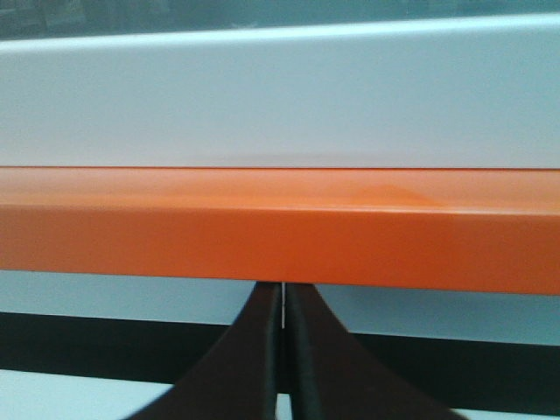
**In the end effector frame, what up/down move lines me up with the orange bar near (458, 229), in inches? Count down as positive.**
-1

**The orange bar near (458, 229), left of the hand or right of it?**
right

